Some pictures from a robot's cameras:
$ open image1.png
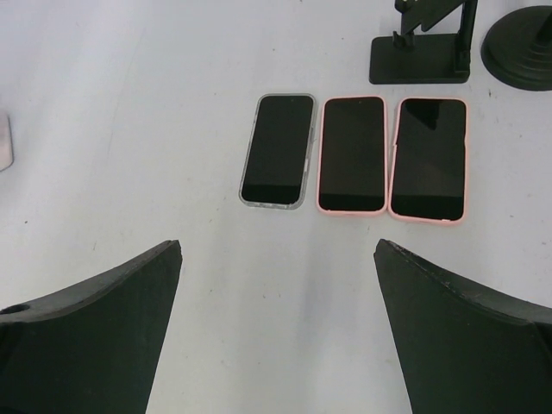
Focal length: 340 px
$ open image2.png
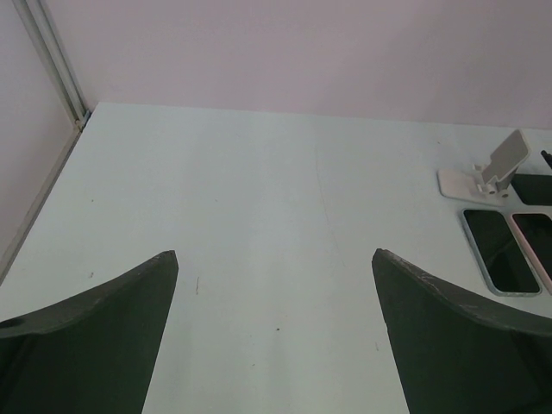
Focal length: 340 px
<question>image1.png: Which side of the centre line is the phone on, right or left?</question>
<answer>right</answer>
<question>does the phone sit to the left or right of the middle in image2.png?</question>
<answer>right</answer>
